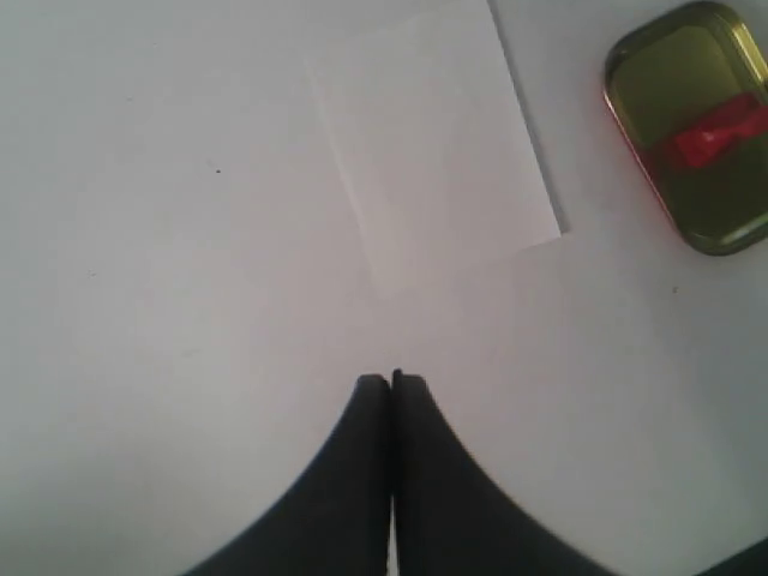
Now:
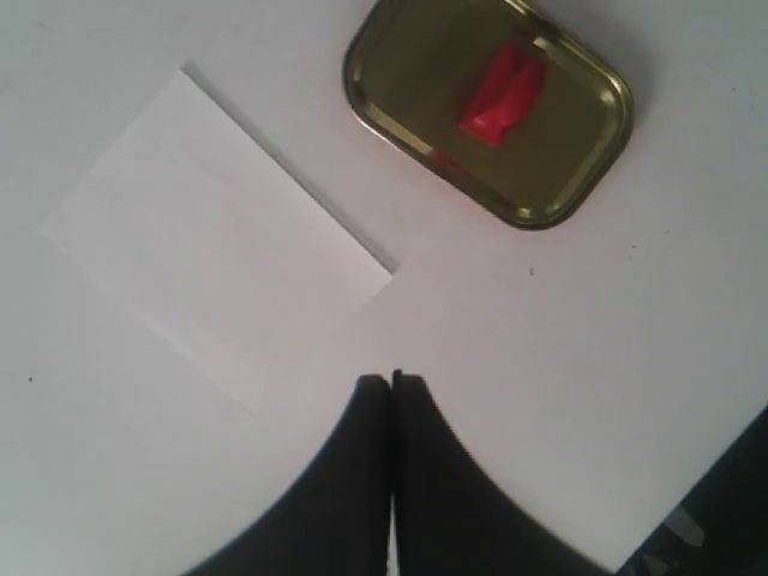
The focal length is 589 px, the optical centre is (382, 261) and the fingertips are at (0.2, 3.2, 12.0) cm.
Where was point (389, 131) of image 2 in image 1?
[619, 114]
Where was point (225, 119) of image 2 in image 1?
[494, 45]
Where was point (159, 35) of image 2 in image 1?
out of view
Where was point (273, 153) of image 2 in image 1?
[517, 90]
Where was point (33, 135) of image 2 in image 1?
out of view
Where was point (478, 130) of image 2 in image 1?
[701, 141]
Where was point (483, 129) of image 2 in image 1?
[707, 142]
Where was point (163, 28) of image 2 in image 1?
out of view
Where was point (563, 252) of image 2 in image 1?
[714, 284]
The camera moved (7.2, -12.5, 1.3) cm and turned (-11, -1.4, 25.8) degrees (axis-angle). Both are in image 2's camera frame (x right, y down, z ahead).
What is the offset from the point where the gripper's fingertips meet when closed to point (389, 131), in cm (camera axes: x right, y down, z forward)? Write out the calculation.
In image 1: (619, 114)
Lens distortion: small
Without the rotation = (619, 114) rotated by (11, 1.4, -25.8) degrees = (534, -116)
Parallax in y = -116 - 131 = -247 px
Pixels from centre = -116 - 261 = -377 px
Depth = (focal length * move down - pixels from centre * move ahead) / parallax = (589 * (-12.5) - (-377) * 1.3) / (-247) = (-7362.5 - (-490.1)) / (-247) = -6872.4 / (-247) = 27.8 cm
Right of the camera = (x - centre x) * depth / focal length = (389 - 382) * 27.8 / 589 = 0.3 cm
Down from the camera = (y - centre y) * depth / focal length = (131 - 261) * 27.8 / 589 = -6.1 cm
From the fingertips = (right, down, depth) - fingertips = (0.3, -6.1, 27.8) - (0.2, 3.2, 12.0) = (0.1, -9.3, 15.8) cm
Is that point where the fingertips would close? no
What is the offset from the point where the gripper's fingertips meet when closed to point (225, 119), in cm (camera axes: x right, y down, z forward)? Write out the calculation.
In image 1: (494, 45)
Lens distortion: small
Without the rotation = (494, 45) rotated by (11, 1.4, -25.8) degrees = (377, -127)
Parallax in y = -127 - 119 = -246 px
Pixels from centre = -127 - 261 = -388 px
Depth = (focal length * move down - pixels from centre * move ahead) / parallax = (589 * (-12.5) - (-388) * 1.3) / (-246) = (-7362.5 - (-504.4)) / (-246) = -6858.1 / (-246) = 27.9 cm
Right of the camera = (x - centre x) * depth / focal length = (225 - 382) * 27.9 / 589 = -7.4 cm
Down from the camera = (y - centre y) * depth / focal length = (119 - 261) * 27.9 / 589 = -6.7 cm
From the fingertips = (right, down, depth) - fingertips = (-7.4, -6.7, 27.9) - (0.2, 3.2, 12.0) = (-7.6, -9.9, 15.9) cm
Is that point where the fingertips would close? no
